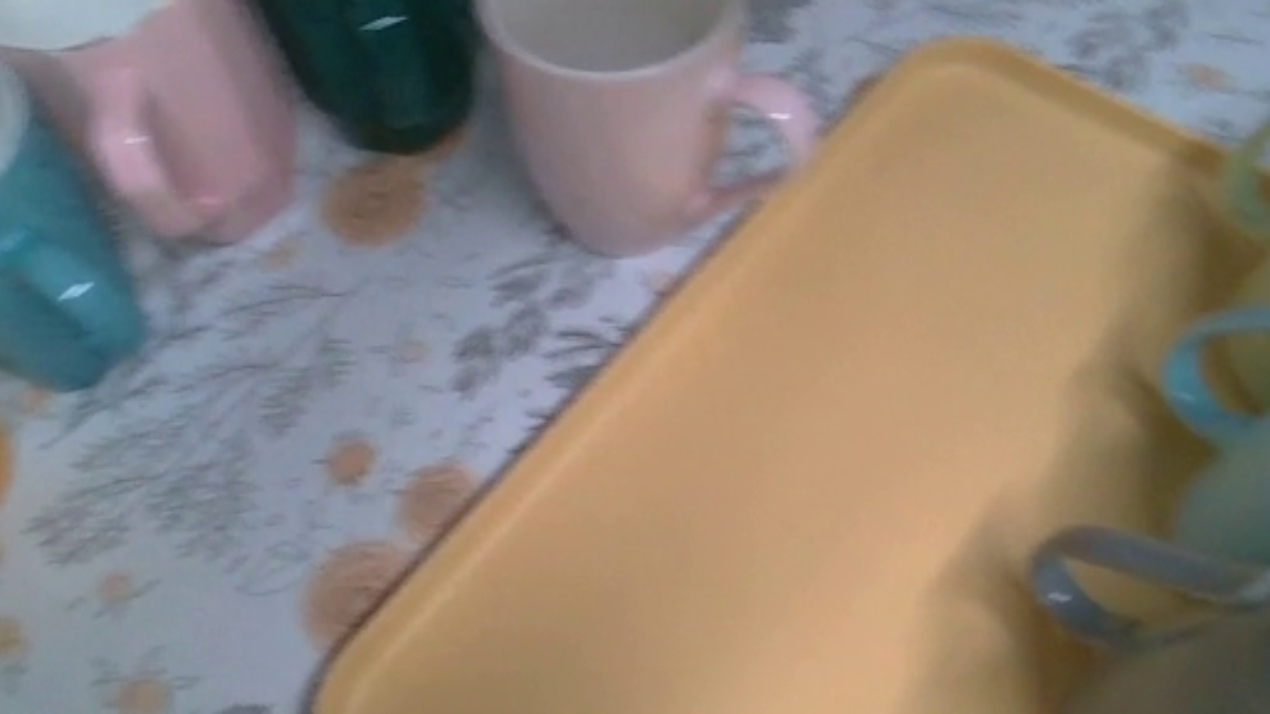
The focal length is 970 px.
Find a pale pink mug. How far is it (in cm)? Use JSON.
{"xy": [623, 75], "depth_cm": 27.9}
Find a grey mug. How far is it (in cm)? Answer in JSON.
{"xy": [1214, 693], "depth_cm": 20.6}
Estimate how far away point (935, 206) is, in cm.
37.1
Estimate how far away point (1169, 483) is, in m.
0.316
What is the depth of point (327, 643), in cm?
31.7
